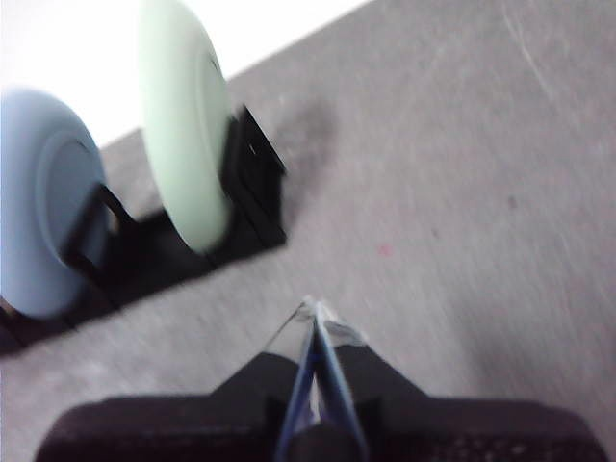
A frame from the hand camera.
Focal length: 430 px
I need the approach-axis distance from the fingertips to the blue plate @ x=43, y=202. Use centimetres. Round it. about 22 centimetres
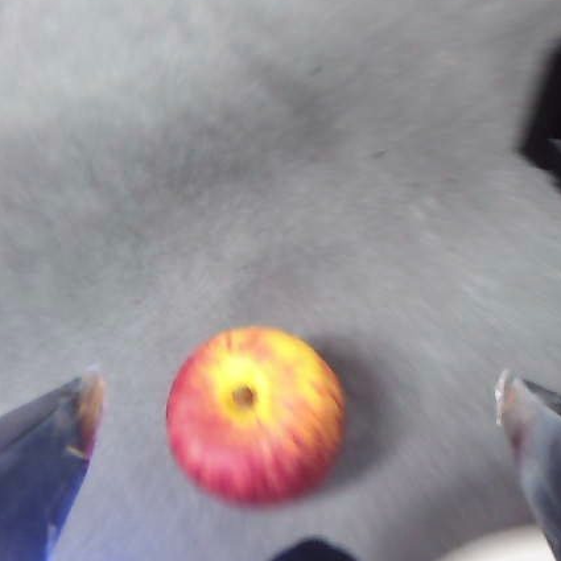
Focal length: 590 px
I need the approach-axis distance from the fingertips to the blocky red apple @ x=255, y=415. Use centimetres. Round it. about 7 centimetres
